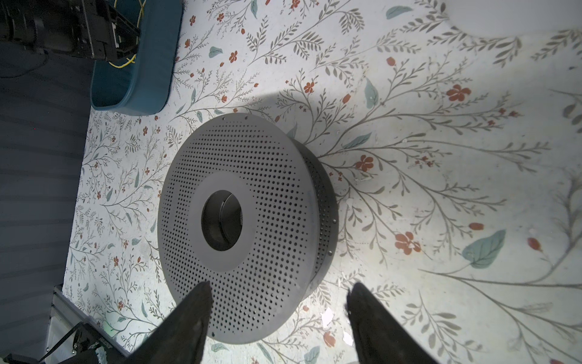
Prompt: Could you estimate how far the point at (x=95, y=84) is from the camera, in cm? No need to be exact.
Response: 40

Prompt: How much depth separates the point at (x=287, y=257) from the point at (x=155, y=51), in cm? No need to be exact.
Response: 19

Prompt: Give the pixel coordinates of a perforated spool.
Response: (x=267, y=189)

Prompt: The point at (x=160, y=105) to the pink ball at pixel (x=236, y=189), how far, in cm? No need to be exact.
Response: no pink ball visible

